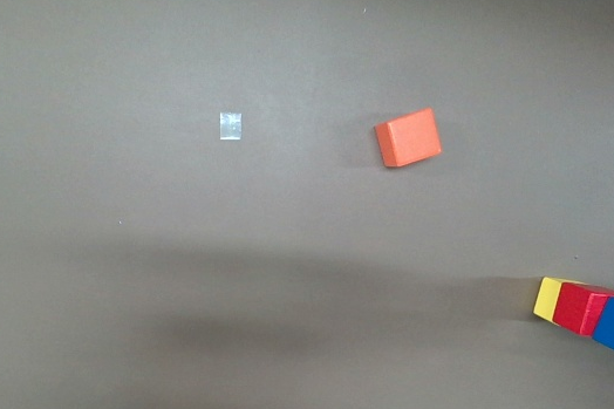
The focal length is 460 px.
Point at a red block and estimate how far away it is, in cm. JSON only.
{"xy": [581, 301], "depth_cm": 48.6}
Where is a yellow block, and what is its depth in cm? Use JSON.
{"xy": [547, 295], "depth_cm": 54.7}
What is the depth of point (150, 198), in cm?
53.3
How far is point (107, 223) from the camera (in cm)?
53.9
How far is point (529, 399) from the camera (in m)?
0.596
